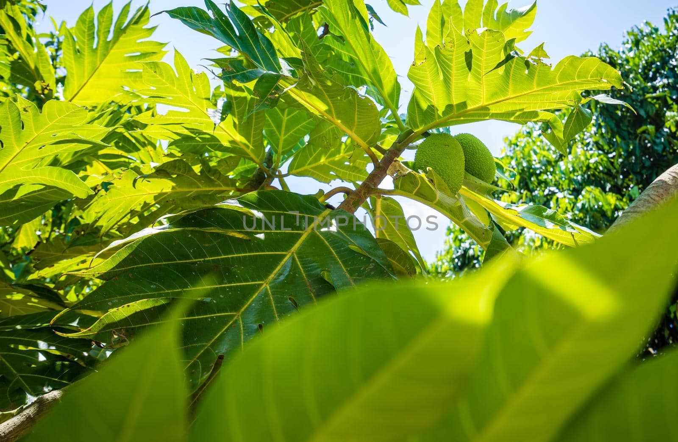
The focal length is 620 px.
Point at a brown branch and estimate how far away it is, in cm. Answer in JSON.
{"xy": [377, 173], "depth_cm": 163.0}
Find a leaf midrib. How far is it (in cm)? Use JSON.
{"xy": [266, 281], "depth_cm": 135.0}
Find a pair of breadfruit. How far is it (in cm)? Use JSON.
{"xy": [456, 159], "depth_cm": 157.9}
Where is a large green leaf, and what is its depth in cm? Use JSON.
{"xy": [233, 272], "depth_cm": 134.3}
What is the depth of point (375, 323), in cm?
50.7
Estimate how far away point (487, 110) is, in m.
1.631
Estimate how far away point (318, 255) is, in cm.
141.9
